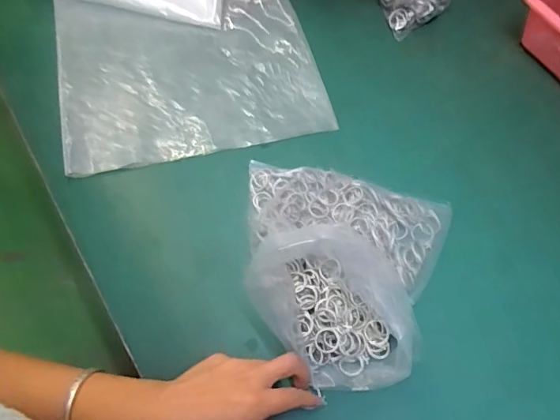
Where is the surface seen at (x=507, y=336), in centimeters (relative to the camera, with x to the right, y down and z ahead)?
(22.0, 12.3, 45.1)

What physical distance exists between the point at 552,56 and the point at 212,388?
568 mm

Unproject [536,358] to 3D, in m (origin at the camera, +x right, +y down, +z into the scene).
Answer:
(0.241, 0.139, 0.437)

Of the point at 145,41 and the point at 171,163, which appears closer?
the point at 171,163

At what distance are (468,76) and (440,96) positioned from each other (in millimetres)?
49

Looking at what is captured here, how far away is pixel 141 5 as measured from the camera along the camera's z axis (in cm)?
61.6

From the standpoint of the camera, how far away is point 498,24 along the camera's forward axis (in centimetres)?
63.6

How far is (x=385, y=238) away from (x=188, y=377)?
0.23 m

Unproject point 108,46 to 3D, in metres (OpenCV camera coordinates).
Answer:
(-0.217, -0.208, 0.590)

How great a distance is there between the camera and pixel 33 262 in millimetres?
1199

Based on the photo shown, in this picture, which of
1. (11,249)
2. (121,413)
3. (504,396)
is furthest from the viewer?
(11,249)

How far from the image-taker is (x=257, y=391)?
0.35 metres

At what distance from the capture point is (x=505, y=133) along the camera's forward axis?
1.850 feet

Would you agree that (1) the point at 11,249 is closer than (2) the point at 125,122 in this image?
No

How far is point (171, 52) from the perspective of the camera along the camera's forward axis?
590 millimetres

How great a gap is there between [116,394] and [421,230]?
1.062 feet

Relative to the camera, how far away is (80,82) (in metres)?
0.56

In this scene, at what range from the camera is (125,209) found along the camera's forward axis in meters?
0.48

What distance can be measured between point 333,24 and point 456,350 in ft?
1.45

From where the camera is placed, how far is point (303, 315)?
1.379 ft

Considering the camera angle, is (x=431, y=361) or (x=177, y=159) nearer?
(x=431, y=361)

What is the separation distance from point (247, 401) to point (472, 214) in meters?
0.33

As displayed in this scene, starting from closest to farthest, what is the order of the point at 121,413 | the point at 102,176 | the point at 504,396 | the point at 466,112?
the point at 121,413 → the point at 504,396 → the point at 102,176 → the point at 466,112
